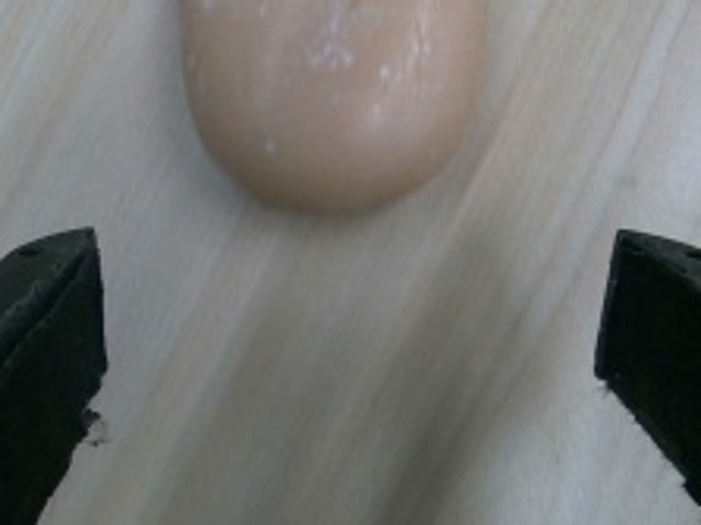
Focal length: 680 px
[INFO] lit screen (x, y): Lit screen not found.
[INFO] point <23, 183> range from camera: 14 centimeters.
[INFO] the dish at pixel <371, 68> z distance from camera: Dish not found.
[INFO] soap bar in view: YES.
